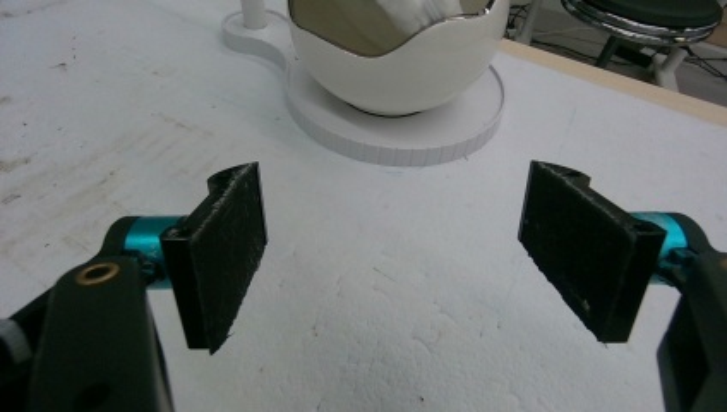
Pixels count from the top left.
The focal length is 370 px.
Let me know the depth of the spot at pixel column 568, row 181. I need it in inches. 3.7 in
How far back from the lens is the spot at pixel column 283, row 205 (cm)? 21.6 cm
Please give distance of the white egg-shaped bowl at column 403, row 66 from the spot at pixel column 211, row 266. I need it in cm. 15.4 cm
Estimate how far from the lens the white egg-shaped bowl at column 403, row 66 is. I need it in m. 0.195 m
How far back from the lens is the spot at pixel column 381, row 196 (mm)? 224 mm
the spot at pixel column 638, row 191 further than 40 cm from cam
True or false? false
